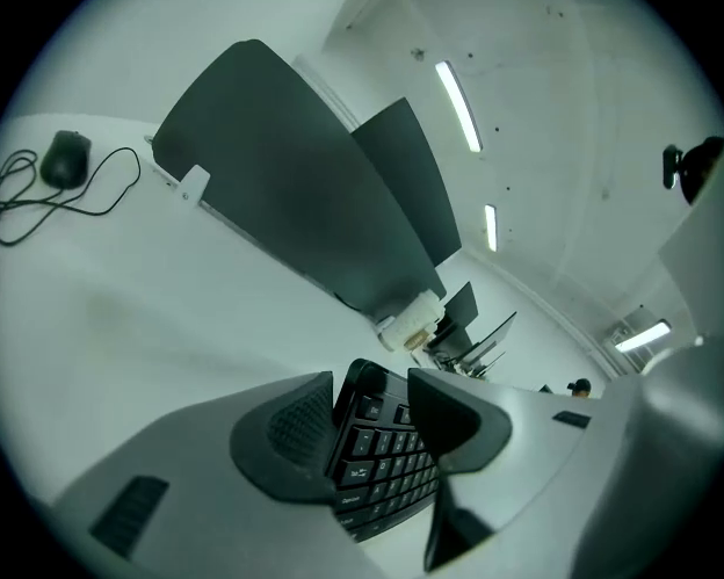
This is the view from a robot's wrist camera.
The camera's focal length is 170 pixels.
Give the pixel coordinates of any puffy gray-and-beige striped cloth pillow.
no puffy gray-and-beige striped cloth pillow in this image
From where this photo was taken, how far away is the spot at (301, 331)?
9.7 inches
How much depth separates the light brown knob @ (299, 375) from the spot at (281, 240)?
light brown knob not found
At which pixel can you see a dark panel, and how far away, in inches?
(284, 193), 10.2 inches
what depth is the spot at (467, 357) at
30.8 inches
